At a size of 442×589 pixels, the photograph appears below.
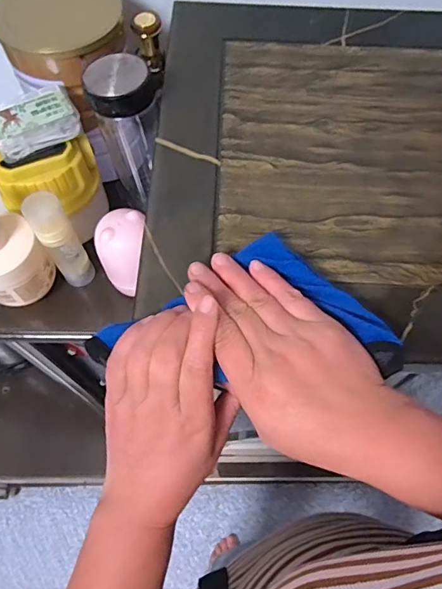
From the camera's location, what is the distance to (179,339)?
301 millimetres

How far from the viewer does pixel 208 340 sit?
0.303 meters

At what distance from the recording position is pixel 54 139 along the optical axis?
44.7cm

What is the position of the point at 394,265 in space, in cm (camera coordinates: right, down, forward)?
(14.6, -2.5, 37.1)

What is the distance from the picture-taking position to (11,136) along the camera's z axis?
426mm

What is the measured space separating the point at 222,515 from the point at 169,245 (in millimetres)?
1154

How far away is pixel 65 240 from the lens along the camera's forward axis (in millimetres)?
453

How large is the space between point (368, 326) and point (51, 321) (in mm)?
404

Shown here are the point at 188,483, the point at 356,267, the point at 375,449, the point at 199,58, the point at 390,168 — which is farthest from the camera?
the point at 199,58

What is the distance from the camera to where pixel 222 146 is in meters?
0.426

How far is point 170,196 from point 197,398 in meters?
0.182

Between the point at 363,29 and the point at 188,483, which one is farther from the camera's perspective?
the point at 363,29

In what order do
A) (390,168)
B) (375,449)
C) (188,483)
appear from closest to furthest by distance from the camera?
(375,449)
(188,483)
(390,168)

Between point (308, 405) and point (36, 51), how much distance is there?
0.423 m

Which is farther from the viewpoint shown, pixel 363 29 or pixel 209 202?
pixel 363 29

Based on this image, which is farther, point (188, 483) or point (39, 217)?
point (39, 217)

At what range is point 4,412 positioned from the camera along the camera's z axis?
1.097 meters

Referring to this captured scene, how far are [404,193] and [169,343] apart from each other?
0.261 metres

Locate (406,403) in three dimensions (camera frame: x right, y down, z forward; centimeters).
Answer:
(12.6, 7.4, 29.8)

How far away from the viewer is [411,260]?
37.3 centimetres

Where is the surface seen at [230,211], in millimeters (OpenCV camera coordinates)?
(9, -73, 392)

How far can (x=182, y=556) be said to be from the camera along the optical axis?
1.238 metres

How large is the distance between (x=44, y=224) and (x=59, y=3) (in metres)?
0.227
